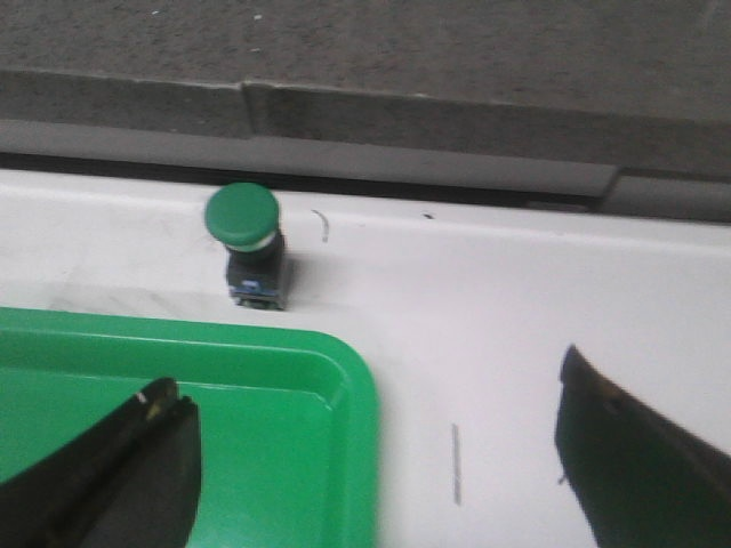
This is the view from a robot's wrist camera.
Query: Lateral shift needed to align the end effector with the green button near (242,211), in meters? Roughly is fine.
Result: Left by 0.06 m.
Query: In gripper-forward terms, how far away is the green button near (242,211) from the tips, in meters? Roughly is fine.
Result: Approx. 0.17 m.
